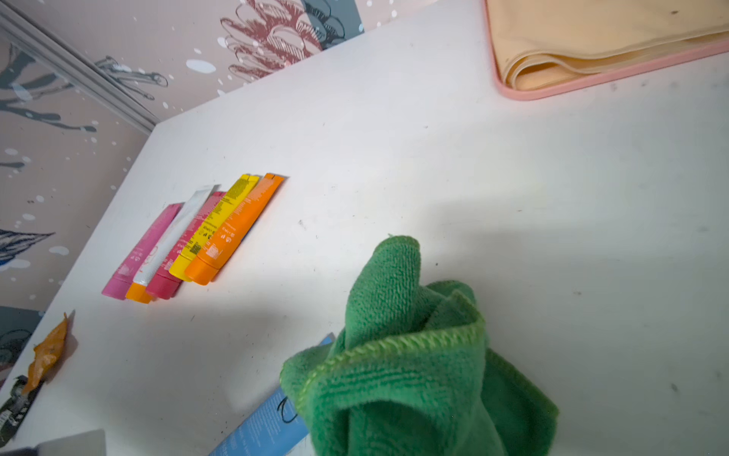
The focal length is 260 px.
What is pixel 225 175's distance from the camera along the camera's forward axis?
15.36 inches

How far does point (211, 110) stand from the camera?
0.510 metres

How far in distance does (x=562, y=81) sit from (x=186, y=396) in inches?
16.67

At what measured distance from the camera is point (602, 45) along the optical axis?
0.590 feet

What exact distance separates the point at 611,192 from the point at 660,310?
0.065 m

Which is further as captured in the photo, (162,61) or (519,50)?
(162,61)

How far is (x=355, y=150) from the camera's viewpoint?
0.272 metres

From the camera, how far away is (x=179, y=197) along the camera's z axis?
433 mm

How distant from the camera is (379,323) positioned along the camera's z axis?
0.233ft

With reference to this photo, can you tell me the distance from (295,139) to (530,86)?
0.259 meters

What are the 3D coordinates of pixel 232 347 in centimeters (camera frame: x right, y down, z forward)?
(-12.8, 10.9, 24.8)

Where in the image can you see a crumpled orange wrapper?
(48, 356)

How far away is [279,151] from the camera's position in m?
0.344

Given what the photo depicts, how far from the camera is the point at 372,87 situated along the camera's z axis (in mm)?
307

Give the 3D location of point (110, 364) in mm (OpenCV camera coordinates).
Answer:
(-330, 167, 330)

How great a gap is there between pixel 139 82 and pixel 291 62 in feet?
1.283

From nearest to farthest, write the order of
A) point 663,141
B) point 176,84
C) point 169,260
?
point 663,141 → point 169,260 → point 176,84
